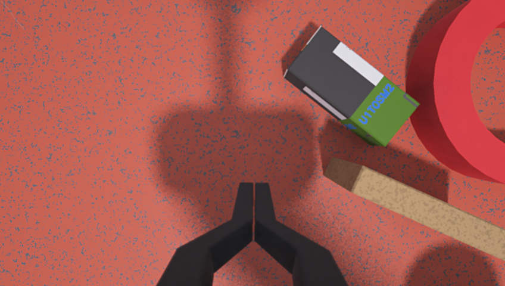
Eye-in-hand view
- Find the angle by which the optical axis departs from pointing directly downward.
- 2°.
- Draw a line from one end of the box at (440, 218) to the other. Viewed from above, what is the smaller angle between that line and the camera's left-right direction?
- 24°.
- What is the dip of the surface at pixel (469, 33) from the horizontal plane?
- 0°.
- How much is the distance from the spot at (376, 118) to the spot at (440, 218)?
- 6 cm.
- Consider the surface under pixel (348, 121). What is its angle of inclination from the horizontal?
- 89°.
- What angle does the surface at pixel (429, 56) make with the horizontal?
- 90°.
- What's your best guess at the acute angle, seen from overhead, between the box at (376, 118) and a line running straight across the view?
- 38°.
